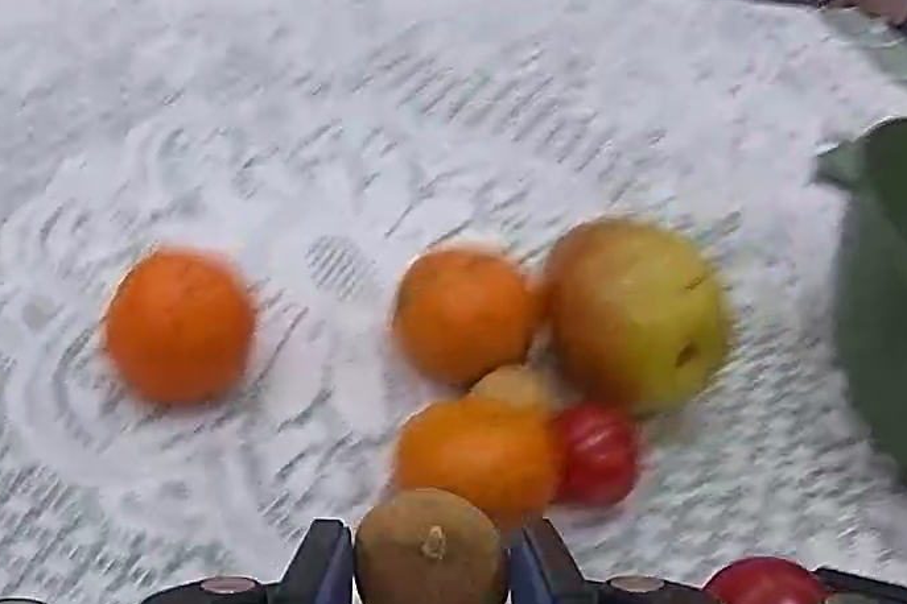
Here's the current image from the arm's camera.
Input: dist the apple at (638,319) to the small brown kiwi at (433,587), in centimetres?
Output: 16.9
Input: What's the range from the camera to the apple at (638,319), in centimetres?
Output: 29.4
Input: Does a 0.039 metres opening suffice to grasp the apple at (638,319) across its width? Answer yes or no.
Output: no
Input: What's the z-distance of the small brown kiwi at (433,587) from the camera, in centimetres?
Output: 14.1
